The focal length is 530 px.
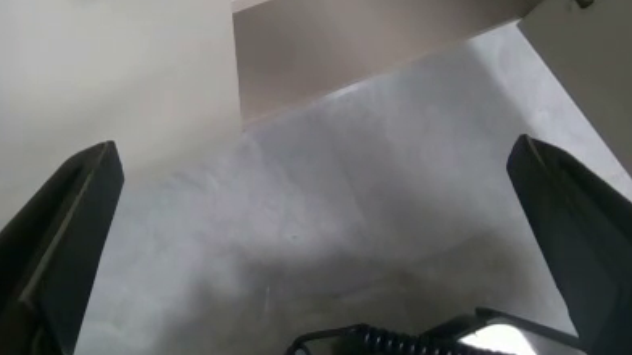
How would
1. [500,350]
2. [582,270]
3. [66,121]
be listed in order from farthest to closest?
[500,350]
[66,121]
[582,270]

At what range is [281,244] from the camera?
709mm

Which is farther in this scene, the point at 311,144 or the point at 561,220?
the point at 311,144

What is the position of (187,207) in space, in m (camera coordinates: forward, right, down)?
(0.697, -0.174, 0.039)

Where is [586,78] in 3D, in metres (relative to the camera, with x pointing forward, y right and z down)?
(0.638, 0.315, -0.117)

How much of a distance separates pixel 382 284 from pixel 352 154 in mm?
184

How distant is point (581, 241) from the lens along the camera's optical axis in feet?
0.350

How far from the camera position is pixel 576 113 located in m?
0.797

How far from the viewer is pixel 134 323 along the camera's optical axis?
66.5 centimetres

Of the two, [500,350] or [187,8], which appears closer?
[187,8]

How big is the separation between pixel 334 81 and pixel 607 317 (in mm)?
552

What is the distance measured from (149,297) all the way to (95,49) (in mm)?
501

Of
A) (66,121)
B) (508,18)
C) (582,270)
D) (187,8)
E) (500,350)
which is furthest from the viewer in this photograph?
(508,18)

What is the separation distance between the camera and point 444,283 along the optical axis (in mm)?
727

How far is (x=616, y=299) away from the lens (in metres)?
0.096

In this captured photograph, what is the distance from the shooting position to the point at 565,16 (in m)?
0.612

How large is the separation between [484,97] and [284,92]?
32.4 cm

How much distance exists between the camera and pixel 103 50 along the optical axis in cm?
24.2

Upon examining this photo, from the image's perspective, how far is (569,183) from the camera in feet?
0.376

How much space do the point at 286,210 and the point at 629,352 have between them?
63.0 cm

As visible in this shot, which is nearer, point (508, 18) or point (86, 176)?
point (86, 176)

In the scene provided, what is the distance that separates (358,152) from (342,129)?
1.54 inches

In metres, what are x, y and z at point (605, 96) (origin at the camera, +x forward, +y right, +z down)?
(0.630, 0.333, -0.095)
